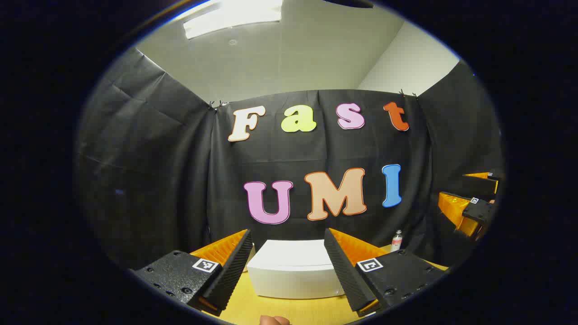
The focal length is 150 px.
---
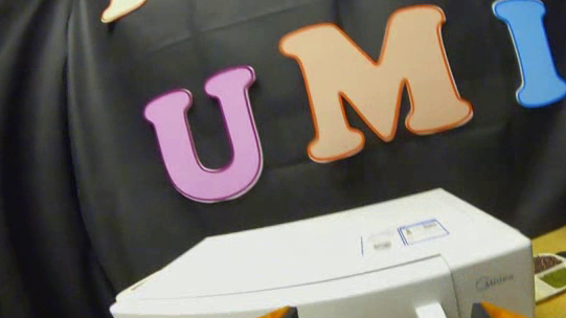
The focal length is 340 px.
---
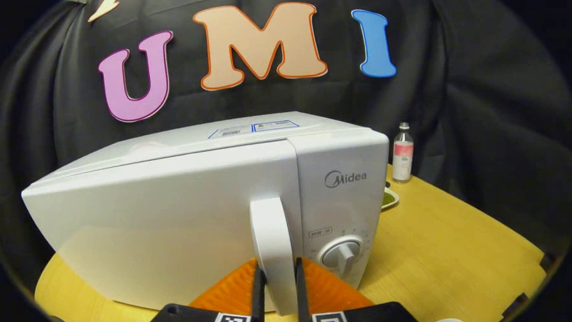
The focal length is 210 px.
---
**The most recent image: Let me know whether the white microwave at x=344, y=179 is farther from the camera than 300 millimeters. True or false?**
false

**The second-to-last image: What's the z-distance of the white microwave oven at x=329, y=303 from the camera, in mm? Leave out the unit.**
204

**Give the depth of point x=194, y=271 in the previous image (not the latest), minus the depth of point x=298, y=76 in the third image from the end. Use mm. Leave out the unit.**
-1803

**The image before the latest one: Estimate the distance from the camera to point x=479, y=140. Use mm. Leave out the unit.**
562

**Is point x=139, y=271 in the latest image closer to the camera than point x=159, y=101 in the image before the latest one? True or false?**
true

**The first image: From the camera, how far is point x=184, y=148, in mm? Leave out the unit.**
728

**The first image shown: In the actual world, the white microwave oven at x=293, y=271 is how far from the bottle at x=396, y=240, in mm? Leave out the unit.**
591

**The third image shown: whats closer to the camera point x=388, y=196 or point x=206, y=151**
point x=206, y=151

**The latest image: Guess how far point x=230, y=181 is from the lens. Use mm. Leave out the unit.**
111

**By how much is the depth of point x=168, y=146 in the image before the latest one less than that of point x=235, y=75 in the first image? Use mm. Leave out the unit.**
1234

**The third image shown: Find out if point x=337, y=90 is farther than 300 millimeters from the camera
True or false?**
true

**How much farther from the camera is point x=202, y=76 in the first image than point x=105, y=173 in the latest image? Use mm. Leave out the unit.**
1661

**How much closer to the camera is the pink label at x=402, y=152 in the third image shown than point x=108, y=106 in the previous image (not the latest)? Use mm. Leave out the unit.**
306

